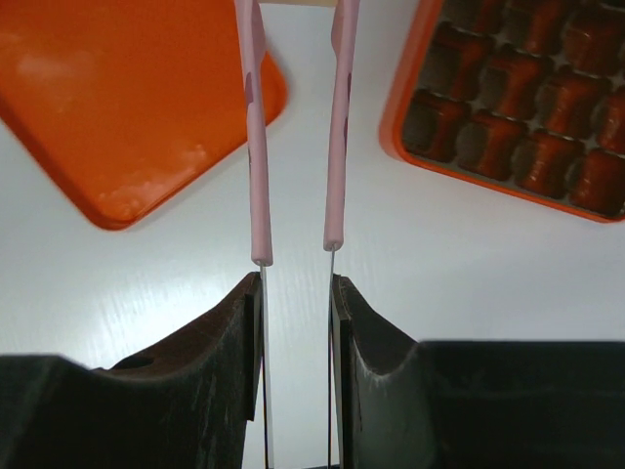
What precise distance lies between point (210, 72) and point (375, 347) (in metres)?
0.285

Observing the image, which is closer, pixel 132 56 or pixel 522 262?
pixel 132 56

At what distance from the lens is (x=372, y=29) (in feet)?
1.022

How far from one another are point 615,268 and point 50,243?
18.73 inches

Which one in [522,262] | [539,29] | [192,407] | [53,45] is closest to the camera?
[192,407]

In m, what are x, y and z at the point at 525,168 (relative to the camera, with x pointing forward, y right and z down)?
(0.297, 0.151, -0.047)

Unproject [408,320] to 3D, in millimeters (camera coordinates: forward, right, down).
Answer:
(367, 83, 75)

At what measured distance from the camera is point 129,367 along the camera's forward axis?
7.1 cm

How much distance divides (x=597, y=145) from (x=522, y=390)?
327 mm

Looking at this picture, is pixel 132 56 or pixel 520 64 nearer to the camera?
pixel 520 64

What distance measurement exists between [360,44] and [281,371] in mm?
276

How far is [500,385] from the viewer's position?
32 millimetres

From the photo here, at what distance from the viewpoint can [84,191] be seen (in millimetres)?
330

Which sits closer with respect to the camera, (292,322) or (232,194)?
(232,194)

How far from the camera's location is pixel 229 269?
1.150 ft

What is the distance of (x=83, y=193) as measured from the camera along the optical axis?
33.0cm

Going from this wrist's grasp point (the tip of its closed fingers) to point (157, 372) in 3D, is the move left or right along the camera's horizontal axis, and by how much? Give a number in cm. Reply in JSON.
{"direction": "left", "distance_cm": 2.0}

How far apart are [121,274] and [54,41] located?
18.0 centimetres

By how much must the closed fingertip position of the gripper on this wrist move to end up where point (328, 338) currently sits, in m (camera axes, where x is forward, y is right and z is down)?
(0.216, 0.018, 0.071)

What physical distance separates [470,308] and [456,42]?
21.5 cm

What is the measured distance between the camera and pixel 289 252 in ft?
1.145

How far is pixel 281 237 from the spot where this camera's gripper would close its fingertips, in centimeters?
19.8

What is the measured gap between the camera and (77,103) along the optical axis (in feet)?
1.032

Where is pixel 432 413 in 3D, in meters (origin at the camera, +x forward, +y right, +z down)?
(0.034, 0.010, 0.014)

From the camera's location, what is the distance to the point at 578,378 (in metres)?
0.032

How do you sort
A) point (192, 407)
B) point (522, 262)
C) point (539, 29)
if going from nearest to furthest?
point (192, 407)
point (539, 29)
point (522, 262)

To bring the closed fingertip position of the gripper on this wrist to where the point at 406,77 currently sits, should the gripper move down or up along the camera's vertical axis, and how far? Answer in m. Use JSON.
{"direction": "up", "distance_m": 0.120}
